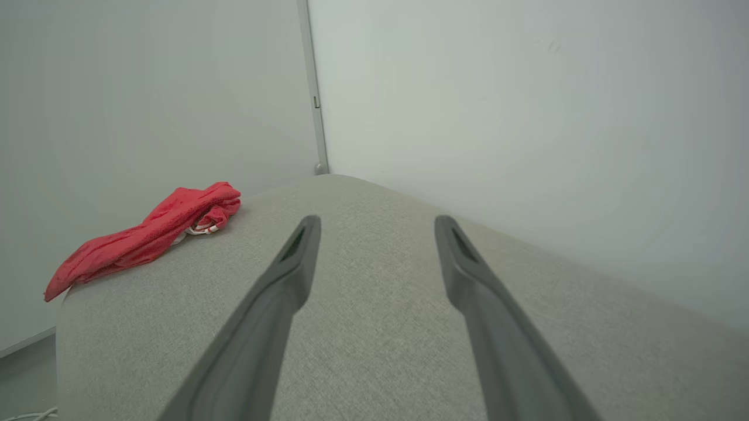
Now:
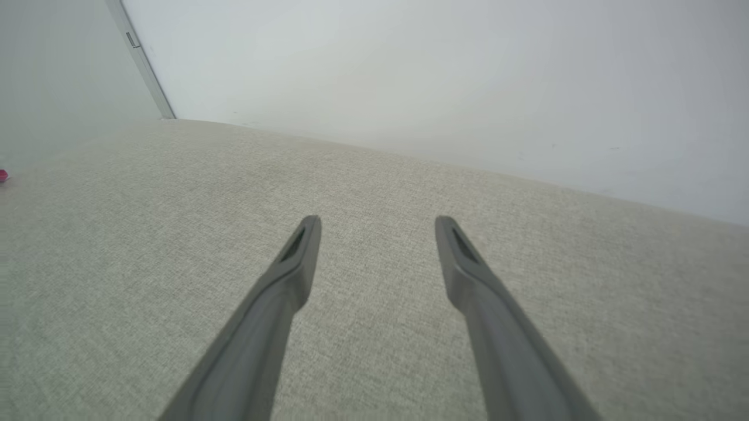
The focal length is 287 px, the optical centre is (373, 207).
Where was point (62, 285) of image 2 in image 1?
[331, 326]
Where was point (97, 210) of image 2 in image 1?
[332, 262]
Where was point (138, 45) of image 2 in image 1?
[318, 107]
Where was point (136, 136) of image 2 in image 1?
[329, 192]
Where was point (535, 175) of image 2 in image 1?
[693, 302]
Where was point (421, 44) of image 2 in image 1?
[592, 160]
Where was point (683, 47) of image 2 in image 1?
out of view
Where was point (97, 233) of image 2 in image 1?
[341, 285]
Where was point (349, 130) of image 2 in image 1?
[492, 212]
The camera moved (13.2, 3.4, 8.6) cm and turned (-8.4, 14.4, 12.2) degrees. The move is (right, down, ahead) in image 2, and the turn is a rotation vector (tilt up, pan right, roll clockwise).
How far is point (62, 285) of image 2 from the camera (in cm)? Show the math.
Match in image 1: (331, 326)
Lens distortion: too large to triangulate
Depth ≈ 19.3 cm
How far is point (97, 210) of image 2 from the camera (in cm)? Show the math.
Match in image 1: (332, 262)
Lens distortion: too large to triangulate
Depth ≈ 26.2 cm
